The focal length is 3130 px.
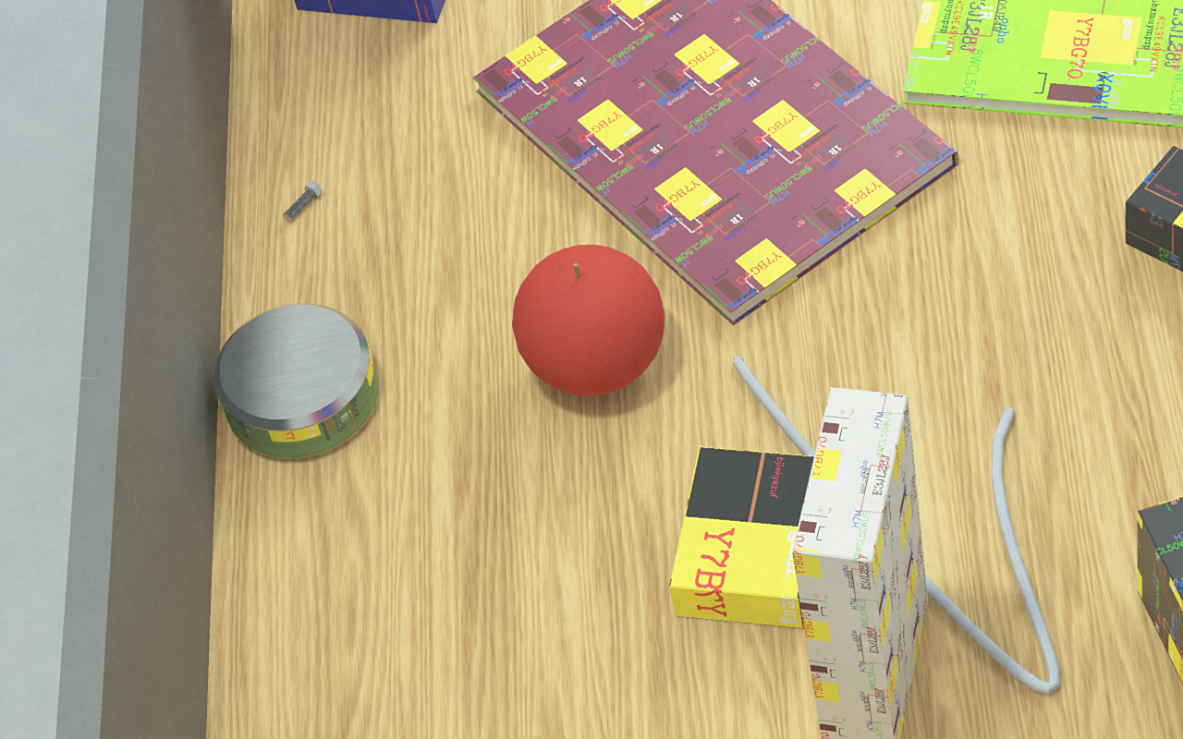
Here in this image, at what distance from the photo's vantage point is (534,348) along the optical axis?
1640 mm

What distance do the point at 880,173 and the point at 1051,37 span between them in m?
0.14

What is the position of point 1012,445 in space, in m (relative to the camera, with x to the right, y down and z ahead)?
(0.218, 0.040, 1.624)

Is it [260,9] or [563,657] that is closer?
[563,657]

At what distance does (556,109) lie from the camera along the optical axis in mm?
1791

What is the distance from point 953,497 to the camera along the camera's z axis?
5.283 feet

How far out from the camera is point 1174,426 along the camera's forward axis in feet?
5.31

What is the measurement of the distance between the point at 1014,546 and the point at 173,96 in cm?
51.1

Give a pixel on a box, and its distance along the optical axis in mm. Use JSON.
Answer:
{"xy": [741, 538], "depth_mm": 1578}

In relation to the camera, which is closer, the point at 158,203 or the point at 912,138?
the point at 158,203

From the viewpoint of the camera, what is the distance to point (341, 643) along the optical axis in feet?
5.28

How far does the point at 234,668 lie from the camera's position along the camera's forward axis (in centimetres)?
160.8

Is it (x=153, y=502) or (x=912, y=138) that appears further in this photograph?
(x=912, y=138)

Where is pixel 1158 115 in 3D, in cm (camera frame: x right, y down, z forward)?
(31.4, -14.0, 173.5)

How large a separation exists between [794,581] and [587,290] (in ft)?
0.63

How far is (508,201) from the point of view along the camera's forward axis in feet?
5.81

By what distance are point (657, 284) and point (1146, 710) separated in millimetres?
373

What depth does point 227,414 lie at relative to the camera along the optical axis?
5.496 ft
